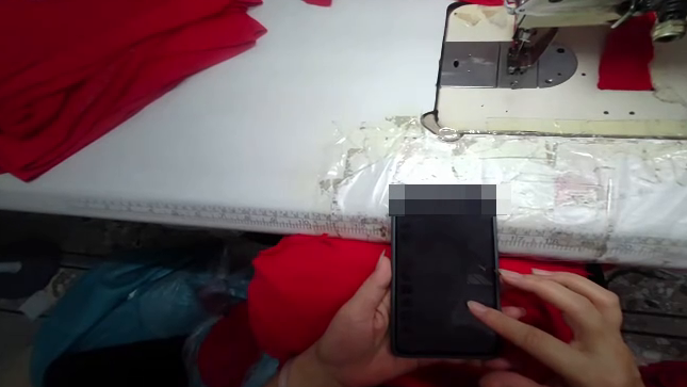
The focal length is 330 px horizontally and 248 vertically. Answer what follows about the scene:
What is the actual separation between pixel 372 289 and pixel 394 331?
45 mm

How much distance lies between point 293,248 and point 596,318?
222mm

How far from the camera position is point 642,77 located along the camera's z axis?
0.25 meters

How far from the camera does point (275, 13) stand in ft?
1.21

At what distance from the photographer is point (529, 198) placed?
0.25 meters

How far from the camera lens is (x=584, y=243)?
235 mm

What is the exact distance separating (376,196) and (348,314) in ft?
0.40

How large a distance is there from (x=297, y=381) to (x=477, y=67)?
37.5 cm

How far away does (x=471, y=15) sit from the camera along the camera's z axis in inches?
12.17

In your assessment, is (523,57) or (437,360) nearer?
(437,360)

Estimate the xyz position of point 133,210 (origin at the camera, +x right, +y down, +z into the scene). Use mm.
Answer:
(-206, 24, 353)

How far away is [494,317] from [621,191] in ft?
0.52

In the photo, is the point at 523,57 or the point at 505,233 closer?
the point at 505,233

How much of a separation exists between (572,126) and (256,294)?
0.32 m

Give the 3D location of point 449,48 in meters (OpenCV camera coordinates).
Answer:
(0.099, -0.177, 0.305)

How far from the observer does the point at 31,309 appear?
124.8cm

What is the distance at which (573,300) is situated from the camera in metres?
0.18

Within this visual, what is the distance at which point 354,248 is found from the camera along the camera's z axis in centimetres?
27.7

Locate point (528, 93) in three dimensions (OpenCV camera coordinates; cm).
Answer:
(15.9, -11.3, 27.3)

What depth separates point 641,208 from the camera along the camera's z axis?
0.22 meters
